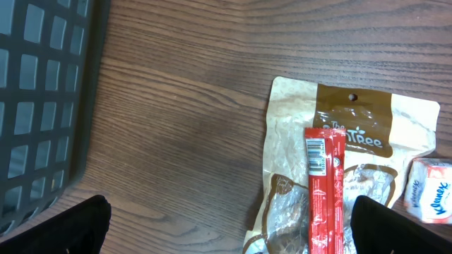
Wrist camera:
(1) To center the dark grid basket at 52,31 on the gripper's axis, what sideways and vertical motion is required, in centimetres?
Solution: left by 14.3, up by 6.1
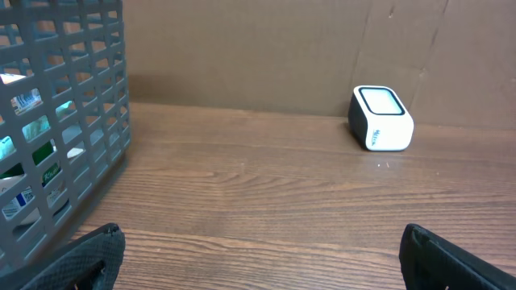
(2) To center the basket at 63,45 on the gripper's axis, what sideways and vertical motion is required, in centimetres?
Solution: left by 17.1, up by 5.2
